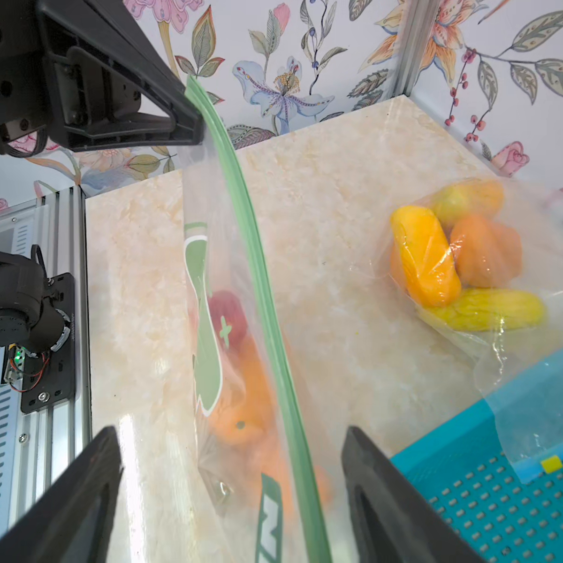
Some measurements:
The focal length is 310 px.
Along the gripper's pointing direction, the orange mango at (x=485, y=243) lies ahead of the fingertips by 234mm.
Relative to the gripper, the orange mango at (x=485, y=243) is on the right.
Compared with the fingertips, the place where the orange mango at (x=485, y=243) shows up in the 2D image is higher.
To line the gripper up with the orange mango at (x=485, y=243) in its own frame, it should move 250mm to the right and 31mm down.
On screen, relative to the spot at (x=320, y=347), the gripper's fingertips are lower.
